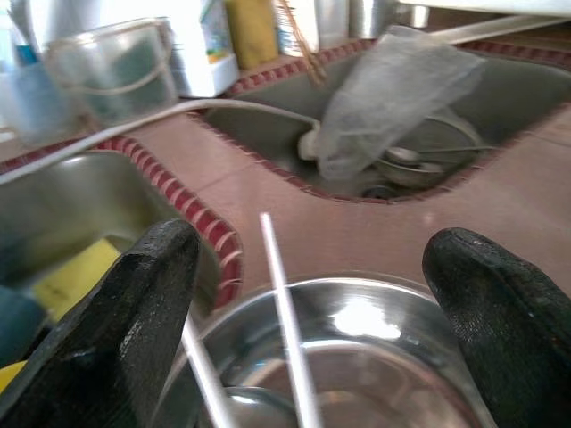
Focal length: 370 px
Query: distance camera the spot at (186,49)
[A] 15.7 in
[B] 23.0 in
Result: A
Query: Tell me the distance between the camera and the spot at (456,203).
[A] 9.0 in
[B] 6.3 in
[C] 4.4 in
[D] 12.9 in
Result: A
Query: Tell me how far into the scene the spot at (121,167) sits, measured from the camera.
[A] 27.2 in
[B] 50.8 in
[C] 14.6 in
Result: C
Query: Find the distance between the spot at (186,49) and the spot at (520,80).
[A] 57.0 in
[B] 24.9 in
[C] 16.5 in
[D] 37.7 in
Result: C
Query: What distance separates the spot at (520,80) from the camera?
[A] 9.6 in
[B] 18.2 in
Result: B
